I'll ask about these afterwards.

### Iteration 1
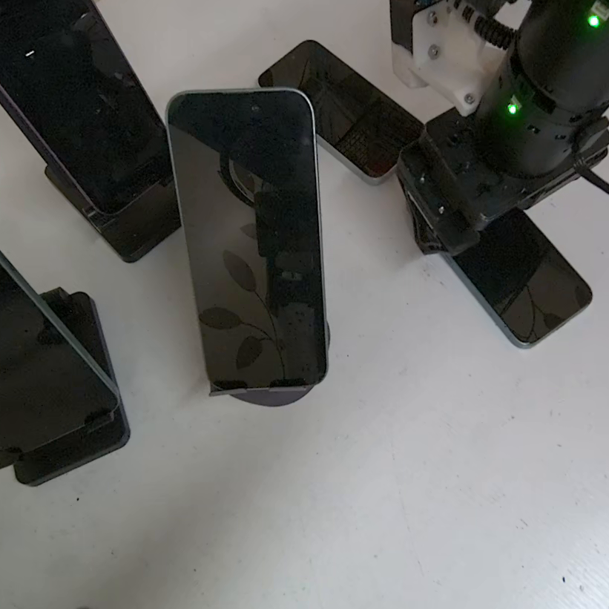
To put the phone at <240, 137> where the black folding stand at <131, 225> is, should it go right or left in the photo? Left.
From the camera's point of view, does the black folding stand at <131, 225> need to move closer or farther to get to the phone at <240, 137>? Closer.

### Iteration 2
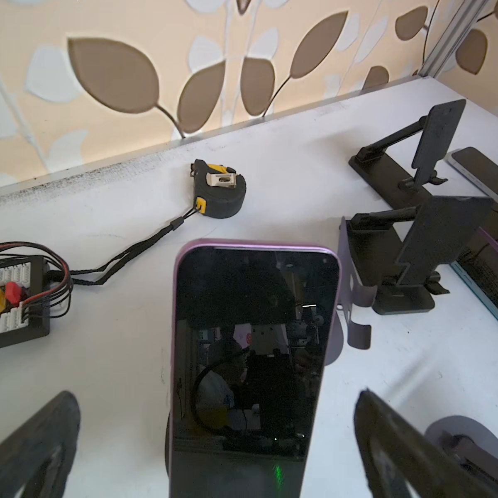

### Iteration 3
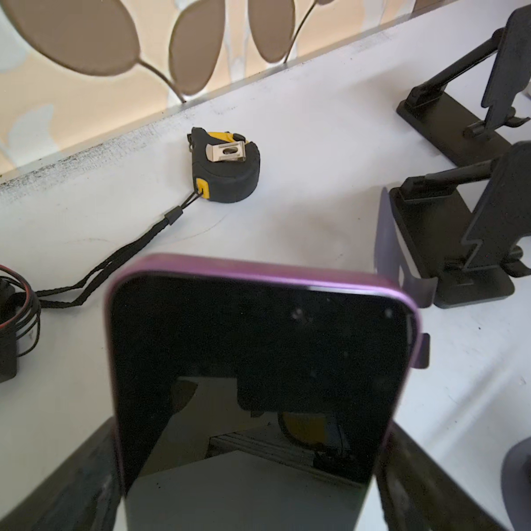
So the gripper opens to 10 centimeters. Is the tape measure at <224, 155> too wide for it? No.
